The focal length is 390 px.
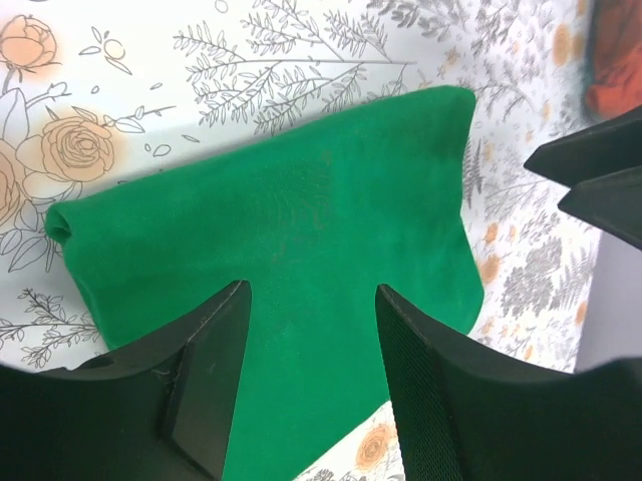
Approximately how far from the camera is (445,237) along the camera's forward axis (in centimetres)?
27.5

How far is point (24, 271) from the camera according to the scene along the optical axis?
156mm

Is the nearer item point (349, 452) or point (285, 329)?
point (285, 329)

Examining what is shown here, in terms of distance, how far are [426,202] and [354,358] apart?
0.109m

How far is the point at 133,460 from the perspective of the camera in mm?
64

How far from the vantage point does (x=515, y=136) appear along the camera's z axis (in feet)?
1.235

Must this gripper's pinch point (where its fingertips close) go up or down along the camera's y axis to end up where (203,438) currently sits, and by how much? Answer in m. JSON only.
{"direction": "down", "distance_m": 0.028}

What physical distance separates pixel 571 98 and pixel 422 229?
319 mm

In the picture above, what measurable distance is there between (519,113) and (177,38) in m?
0.328

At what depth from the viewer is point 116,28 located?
0.160 m

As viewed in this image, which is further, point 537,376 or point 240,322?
point 240,322

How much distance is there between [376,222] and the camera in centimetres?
23.4

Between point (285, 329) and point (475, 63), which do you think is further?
point (475, 63)

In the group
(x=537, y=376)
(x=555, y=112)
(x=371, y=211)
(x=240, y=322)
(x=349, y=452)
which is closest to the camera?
(x=537, y=376)

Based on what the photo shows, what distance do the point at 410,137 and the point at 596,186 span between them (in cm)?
10.3

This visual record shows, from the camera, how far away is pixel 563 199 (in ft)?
0.522

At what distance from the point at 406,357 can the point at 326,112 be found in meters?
0.173

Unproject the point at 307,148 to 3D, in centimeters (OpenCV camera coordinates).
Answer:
(-0.3, -4.6, 18.9)

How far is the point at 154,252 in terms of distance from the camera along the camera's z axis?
0.501 ft

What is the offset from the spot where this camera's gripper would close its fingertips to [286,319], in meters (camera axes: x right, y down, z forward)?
(-0.013, 0.021, 0.057)

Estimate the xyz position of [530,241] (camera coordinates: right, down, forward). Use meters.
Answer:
(0.245, -0.004, 0.441)

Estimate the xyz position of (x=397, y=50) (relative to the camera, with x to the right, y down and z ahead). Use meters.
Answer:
(0.056, -0.128, 0.259)

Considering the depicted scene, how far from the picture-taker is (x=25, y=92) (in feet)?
0.478

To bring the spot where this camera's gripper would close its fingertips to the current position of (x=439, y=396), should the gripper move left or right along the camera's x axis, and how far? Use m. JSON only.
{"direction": "right", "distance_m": 0.024}

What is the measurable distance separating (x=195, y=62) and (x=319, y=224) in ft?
0.320

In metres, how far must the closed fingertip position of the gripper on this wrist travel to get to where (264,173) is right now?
0.060

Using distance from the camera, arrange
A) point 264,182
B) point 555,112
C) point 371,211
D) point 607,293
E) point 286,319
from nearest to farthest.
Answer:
1. point 264,182
2. point 286,319
3. point 371,211
4. point 555,112
5. point 607,293
